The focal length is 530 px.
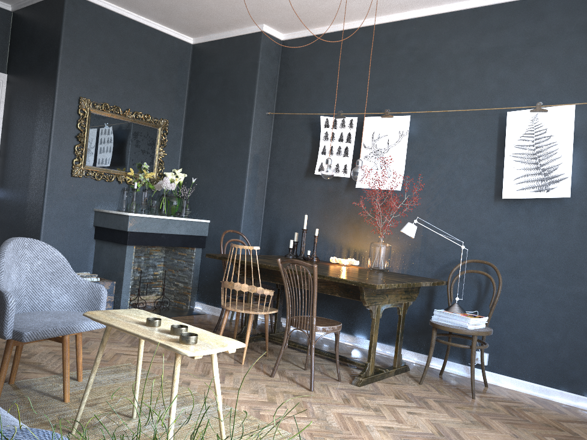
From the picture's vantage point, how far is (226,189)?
560cm

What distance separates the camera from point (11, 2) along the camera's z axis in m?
5.57

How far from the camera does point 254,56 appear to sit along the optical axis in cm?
547

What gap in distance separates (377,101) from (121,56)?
2651 mm

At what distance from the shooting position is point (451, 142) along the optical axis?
14.4 feet

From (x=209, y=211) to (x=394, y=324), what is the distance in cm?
234

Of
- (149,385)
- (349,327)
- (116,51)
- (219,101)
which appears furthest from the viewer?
(219,101)

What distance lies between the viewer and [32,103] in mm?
5252

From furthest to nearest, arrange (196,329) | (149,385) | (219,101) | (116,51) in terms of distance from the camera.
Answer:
1. (219,101)
2. (116,51)
3. (149,385)
4. (196,329)

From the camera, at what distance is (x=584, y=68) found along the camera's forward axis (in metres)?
3.79

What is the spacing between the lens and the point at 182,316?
5.28 meters

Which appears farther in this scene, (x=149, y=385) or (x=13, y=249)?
(x=149, y=385)

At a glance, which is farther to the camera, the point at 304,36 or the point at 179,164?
the point at 179,164

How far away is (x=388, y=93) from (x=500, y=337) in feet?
7.49

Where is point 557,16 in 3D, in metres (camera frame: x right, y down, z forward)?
(1.95, -1.50, 3.93)

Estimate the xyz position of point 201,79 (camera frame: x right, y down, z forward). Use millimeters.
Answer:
(-1027, -1571, 5978)

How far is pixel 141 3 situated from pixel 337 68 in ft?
6.55

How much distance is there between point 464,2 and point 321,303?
2.91 m

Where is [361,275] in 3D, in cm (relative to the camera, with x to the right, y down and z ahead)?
(49, 40, 382)

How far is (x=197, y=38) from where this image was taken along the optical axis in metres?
6.03

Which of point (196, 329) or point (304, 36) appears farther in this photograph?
point (304, 36)

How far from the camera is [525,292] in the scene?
12.9 ft

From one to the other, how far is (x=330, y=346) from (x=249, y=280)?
0.95m
